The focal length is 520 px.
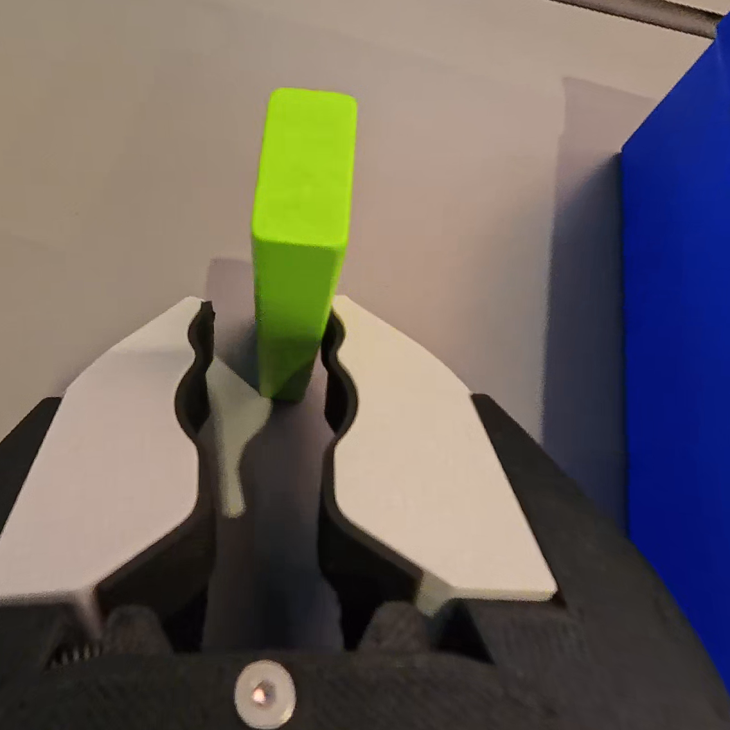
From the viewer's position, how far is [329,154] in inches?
3.01

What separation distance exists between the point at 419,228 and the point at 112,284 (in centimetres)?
11.0

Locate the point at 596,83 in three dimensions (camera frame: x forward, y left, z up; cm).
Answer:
(24.4, -9.9, 12.6)

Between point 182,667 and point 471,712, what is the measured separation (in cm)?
2.8

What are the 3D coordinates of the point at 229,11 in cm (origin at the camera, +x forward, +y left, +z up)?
(20.2, 5.8, 14.9)

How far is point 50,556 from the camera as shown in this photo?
0.062 m

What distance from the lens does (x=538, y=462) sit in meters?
0.089

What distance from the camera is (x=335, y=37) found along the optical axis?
213 mm

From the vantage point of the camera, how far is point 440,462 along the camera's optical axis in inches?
3.37

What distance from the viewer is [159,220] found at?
0.538 ft

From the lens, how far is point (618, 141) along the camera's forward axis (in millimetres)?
235

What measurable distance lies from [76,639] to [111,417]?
0.117ft

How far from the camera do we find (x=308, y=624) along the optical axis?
141 millimetres

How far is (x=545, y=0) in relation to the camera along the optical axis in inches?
10.09

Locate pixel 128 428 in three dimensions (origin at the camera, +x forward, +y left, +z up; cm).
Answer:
(8.2, 4.0, -1.1)
